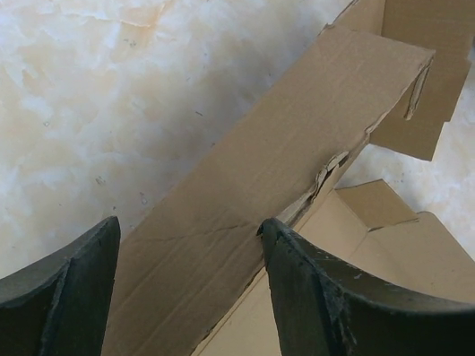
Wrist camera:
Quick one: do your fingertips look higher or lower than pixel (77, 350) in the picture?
higher

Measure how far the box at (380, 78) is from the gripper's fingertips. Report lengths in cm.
12.3

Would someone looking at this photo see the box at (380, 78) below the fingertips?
no

